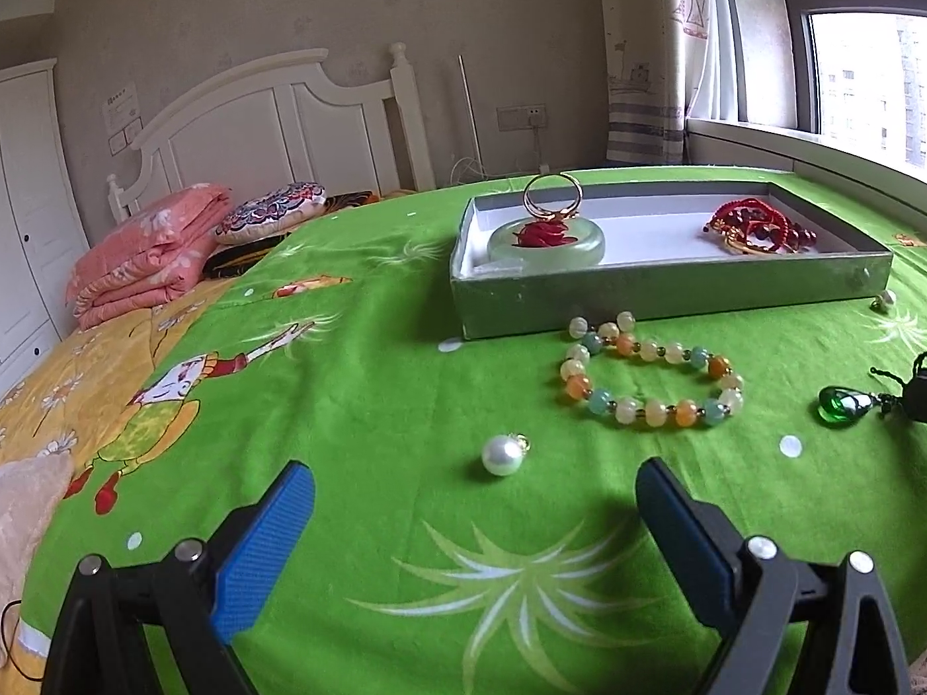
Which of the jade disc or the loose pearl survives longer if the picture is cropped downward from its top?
The loose pearl.
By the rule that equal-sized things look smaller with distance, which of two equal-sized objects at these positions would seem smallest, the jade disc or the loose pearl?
The jade disc.
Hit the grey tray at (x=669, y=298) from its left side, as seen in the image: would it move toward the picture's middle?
No.
